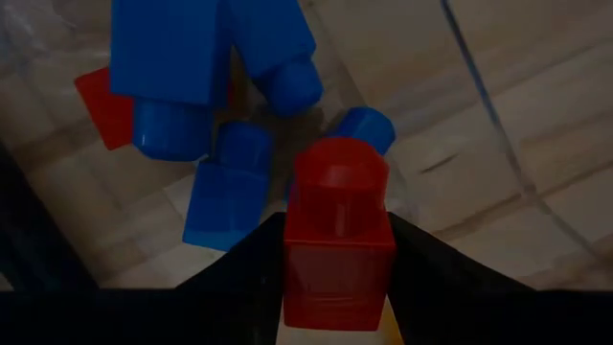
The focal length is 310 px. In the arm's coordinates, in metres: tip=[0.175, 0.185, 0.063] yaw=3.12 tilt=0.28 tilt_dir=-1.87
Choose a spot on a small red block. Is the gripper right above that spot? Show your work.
Small red block: pixel (337, 241)
Spot straight below the gripper: (337, 229)
Offset right in the picture ≈ -0.004 m
Offset up in the picture ≈ 0.004 m
Picture right, in the arm's axes = (cos(yaw), sin(yaw)) = (cos(3.12), sin(3.12)) = (-1.000, 0.022)
Picture up, in the arm's axes = (-sin(yaw), cos(yaw)) = (-0.022, -1.000)
Move = offset right * picture right + offset up * picture up = -0.004 * (-1.000, 0.022) + 0.004 * (-0.022, -1.000) = (0.004, -0.004) m
Goal = tip + move = (0.175, 0.185) + (0.004, -0.004) = (0.179, 0.181) m
Distance to move = sqrt(0.004^2 + (-0.004)^2) = 0.006 m
Lined up (within 0.02 m)? 0.006 < 0.02, so yes
